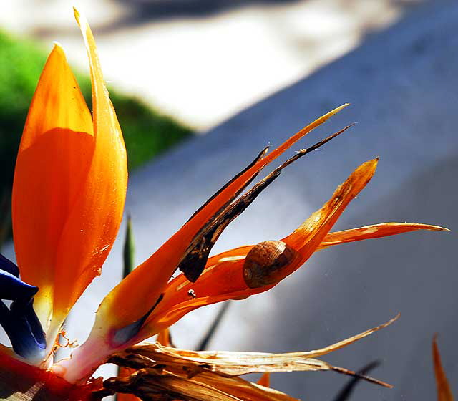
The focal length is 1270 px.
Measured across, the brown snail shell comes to 1.7 centimetres.
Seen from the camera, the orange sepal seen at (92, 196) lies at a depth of 39.6 centimetres.
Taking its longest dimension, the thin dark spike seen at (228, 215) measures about 6.7 centimetres.
